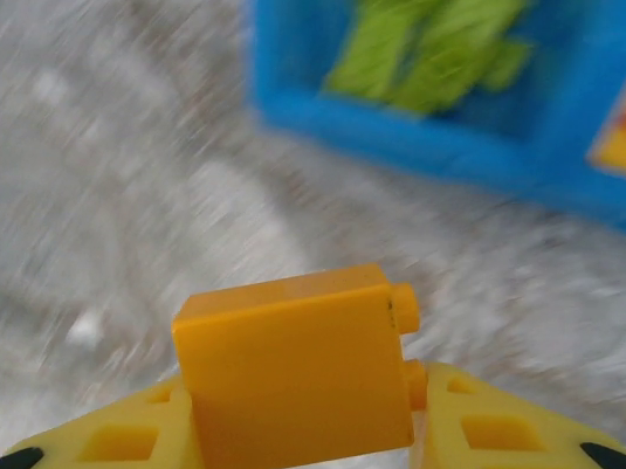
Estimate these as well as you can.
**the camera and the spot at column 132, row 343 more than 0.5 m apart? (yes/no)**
no

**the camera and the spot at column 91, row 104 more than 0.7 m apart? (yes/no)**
no

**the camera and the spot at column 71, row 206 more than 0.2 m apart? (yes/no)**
yes

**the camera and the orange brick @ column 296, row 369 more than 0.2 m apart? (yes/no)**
no

